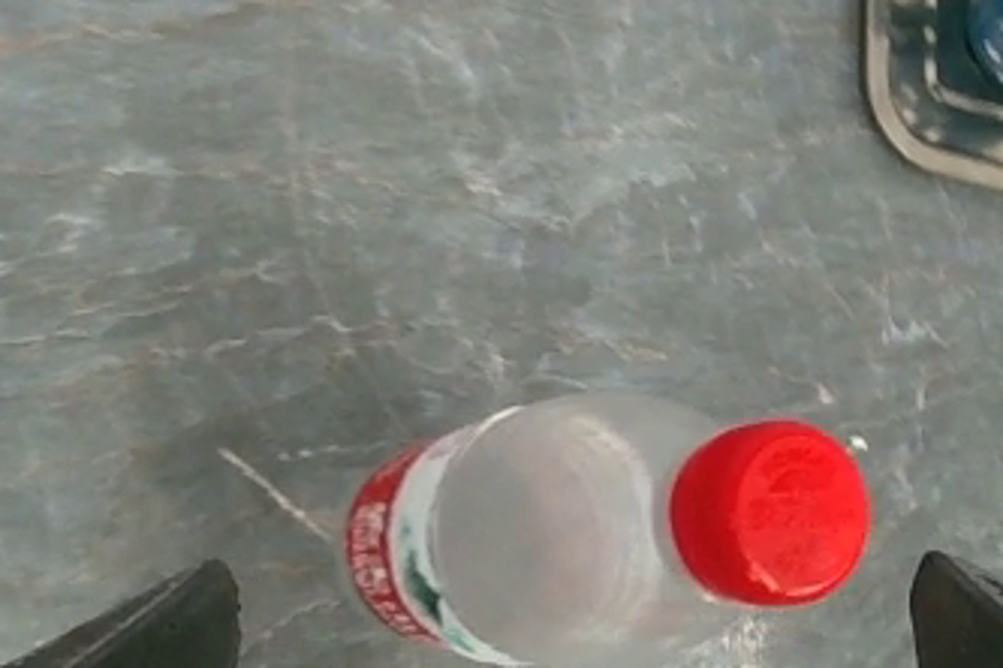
Operator: If you swept your gaze across the photo from one side edge to the other, which edge, right or left, should you start from to reach the red cap seen at [772, 497] as late as possible?
Options: right | left
Robot: left
Operator: If you cut the picture in two and binned the half with the red cap seen at [772, 497], which half, left or right, did you bin?
Options: right | left
Robot: right
